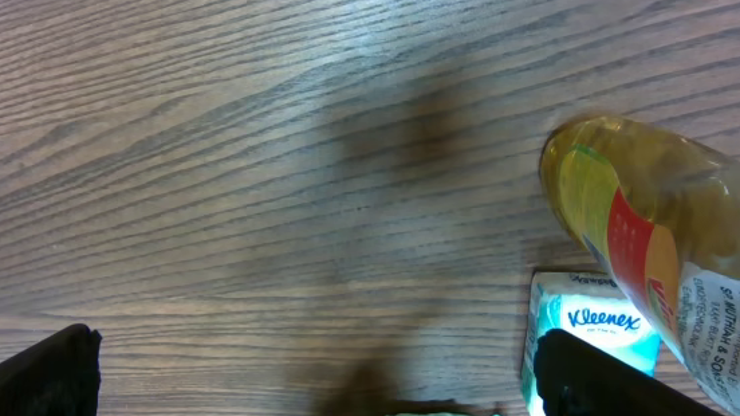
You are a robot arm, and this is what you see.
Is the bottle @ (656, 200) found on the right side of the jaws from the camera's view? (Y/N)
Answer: Y
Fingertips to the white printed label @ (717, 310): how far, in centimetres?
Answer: roughly 8.3 centimetres
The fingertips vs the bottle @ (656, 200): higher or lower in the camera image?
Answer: lower
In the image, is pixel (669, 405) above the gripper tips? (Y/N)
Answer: N
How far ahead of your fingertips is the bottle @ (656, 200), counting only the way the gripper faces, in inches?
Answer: roughly 1.4 inches
